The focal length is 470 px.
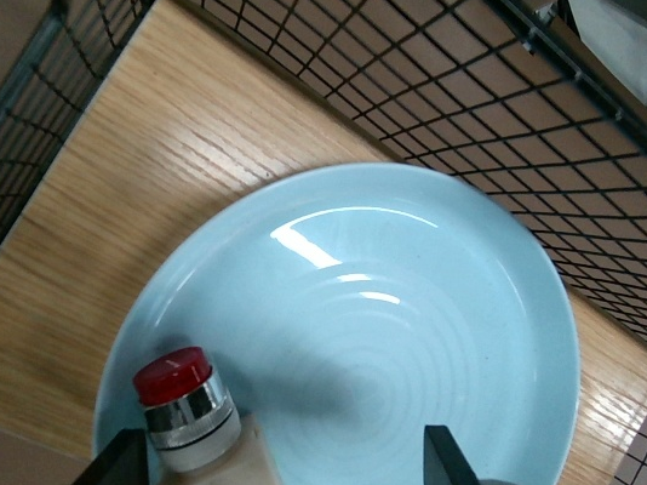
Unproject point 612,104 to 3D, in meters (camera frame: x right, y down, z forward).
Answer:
(0.058, -0.028, 0.095)

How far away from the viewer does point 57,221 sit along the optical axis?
0.150 metres

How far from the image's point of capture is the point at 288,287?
0.558 ft

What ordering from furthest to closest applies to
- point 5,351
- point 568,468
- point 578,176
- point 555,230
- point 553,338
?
point 568,468
point 553,338
point 555,230
point 5,351
point 578,176

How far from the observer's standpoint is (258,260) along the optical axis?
0.164 metres

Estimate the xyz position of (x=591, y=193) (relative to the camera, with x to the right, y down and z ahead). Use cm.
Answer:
(7.4, -1.3, 12.9)

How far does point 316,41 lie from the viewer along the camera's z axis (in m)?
0.142

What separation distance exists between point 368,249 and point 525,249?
0.061 m

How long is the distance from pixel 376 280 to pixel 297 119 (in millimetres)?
66

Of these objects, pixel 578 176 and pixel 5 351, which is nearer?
pixel 578 176

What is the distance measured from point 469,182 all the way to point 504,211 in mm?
17

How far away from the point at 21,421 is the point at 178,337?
2.29 inches

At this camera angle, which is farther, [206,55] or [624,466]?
[624,466]

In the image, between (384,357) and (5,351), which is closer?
(5,351)

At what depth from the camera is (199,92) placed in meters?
0.160

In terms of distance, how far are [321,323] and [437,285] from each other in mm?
49

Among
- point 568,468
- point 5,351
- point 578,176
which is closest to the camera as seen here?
point 578,176

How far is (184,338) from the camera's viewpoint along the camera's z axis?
0.523ft

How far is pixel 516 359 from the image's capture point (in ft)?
0.658

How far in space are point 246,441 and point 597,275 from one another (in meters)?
0.151

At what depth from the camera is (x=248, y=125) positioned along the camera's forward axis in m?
0.166

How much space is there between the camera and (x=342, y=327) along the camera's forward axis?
17.9cm

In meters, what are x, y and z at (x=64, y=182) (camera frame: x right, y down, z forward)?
(-0.083, -0.019, 0.150)
